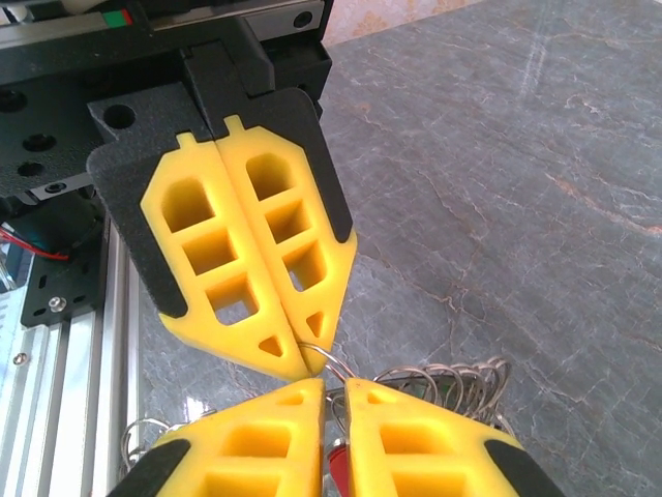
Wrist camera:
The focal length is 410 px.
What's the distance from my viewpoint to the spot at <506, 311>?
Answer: 0.300 m
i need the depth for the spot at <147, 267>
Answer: 0.084 m
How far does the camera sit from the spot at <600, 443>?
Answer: 0.239 m
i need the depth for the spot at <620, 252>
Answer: 0.316 m
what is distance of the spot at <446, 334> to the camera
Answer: 0.295 m
